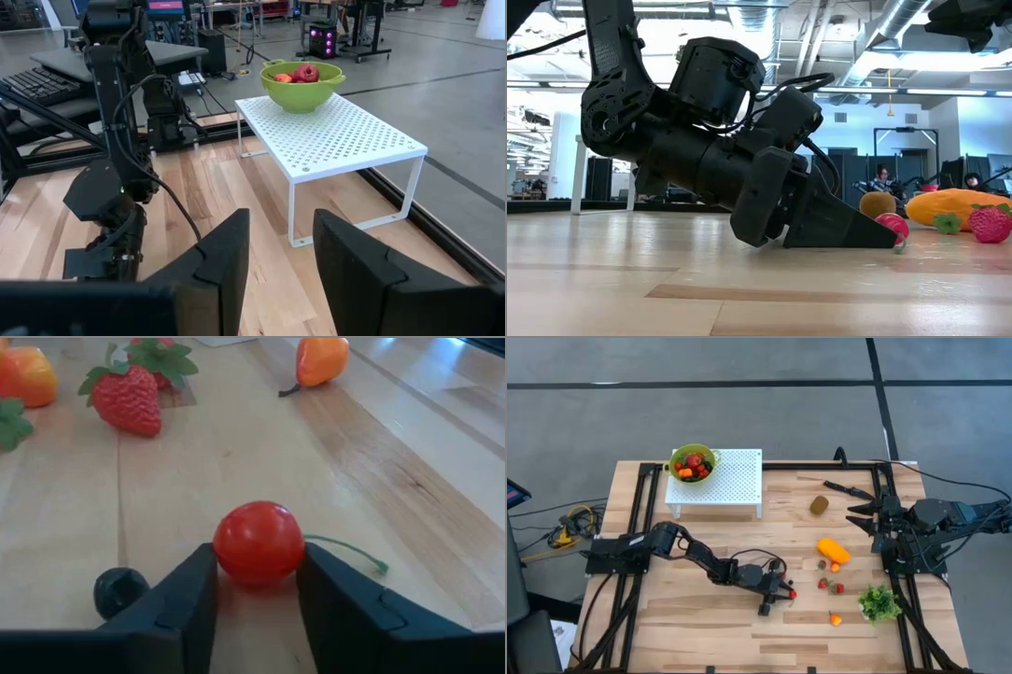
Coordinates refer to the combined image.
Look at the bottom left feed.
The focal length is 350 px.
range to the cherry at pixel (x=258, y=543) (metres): 0.094
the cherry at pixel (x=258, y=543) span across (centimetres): 2.4
